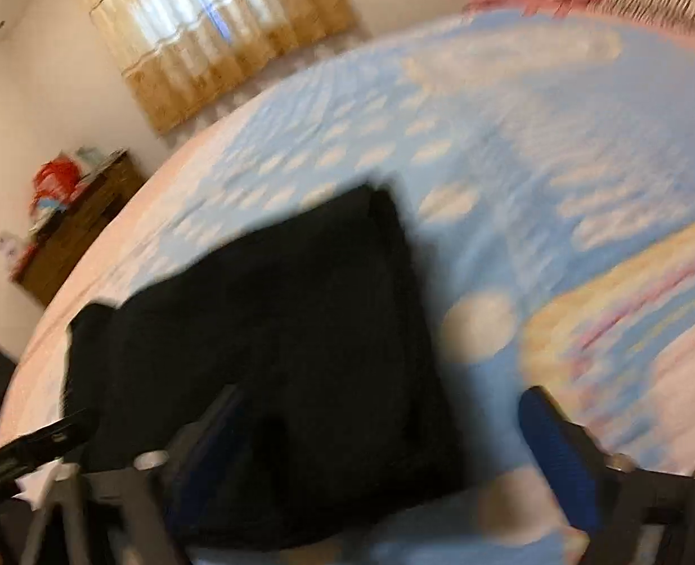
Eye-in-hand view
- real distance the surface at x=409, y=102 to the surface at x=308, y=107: 0.279 meters
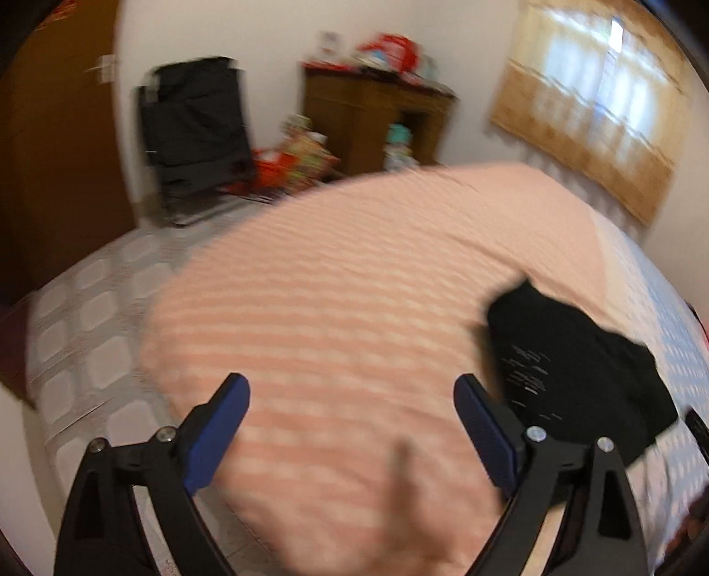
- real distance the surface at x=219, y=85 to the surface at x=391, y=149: 1.244 meters
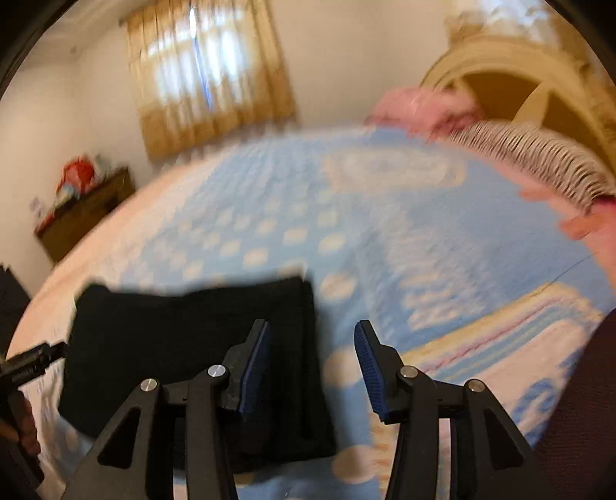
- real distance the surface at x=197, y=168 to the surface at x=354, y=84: 1.704 meters
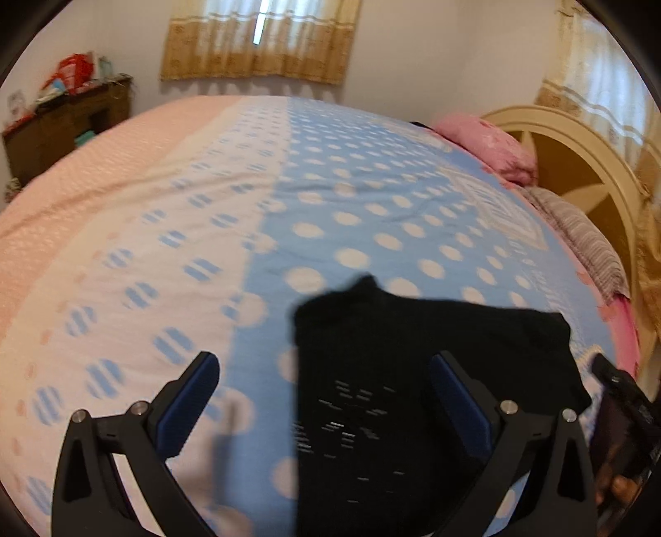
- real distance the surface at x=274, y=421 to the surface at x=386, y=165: 0.493 meters
